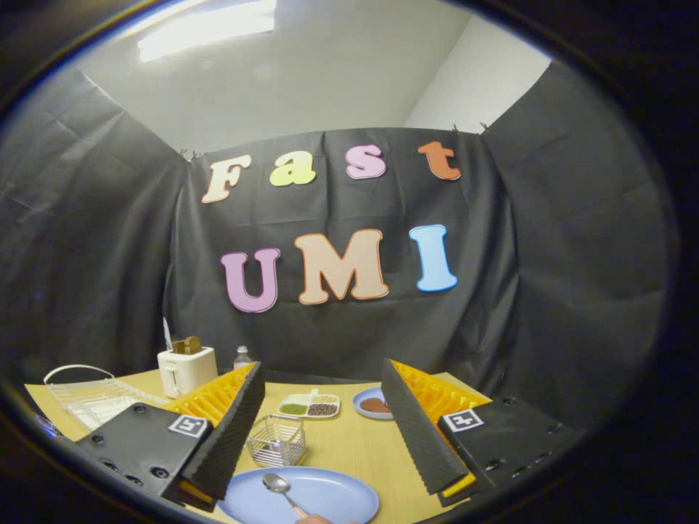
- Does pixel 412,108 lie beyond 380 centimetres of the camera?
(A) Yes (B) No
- B
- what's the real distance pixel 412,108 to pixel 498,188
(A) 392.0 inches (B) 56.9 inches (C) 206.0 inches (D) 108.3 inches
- B
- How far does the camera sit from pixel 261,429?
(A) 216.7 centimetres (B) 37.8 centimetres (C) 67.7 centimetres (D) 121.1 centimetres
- B
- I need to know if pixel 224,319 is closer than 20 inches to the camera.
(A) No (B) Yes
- A
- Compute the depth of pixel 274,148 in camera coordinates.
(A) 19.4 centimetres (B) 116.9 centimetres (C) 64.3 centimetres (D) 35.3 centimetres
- B
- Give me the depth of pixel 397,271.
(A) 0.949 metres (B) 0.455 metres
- A
